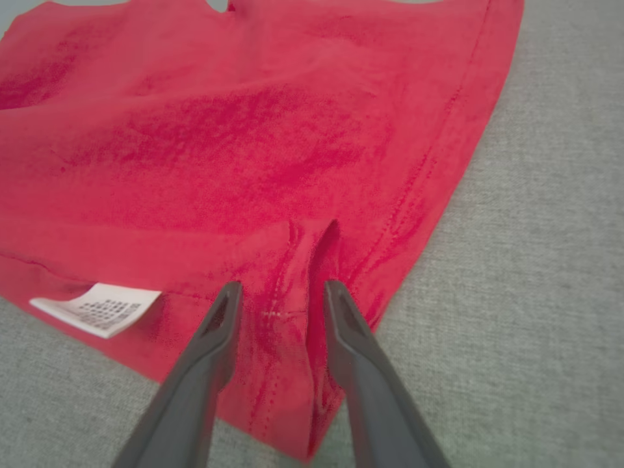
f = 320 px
The image puts point (486, 381) at a depth of 10 centimeters.
From point (486, 381) to point (450, 201) it is 7 centimeters.
In this image, the depth of point (116, 185) is roughly 15 centimeters.
In camera coordinates, point (298, 247) has a depth of 12 centimeters.
A straight line from point (99, 307) to point (548, 402) would be 15 centimeters long.
The camera is separated from point (459, 201) by 13 centimeters.
Point (548, 402) sits 9 centimeters from the camera.
In the real scene, point (459, 201) and point (298, 247) are separated by 7 centimeters, point to point.
